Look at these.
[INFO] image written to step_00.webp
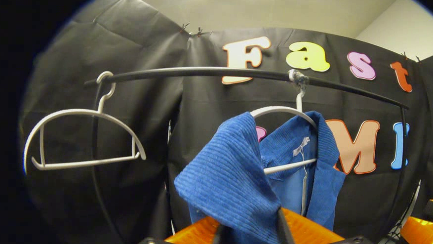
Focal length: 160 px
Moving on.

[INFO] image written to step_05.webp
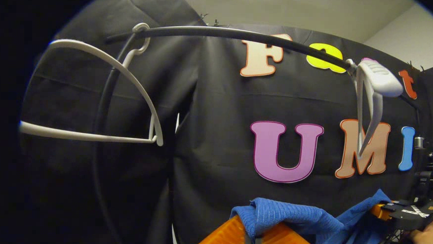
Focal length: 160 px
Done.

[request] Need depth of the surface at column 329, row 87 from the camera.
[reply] About 58 cm
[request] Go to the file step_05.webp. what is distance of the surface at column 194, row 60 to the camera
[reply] About 75 cm
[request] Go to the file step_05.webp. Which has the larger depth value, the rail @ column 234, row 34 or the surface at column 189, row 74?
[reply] The surface at column 189, row 74
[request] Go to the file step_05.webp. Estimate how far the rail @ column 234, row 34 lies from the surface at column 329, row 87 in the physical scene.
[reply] About 64 cm
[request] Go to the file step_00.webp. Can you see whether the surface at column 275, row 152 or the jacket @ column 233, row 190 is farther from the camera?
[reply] The surface at column 275, row 152
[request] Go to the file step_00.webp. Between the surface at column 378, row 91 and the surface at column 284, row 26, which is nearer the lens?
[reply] The surface at column 378, row 91
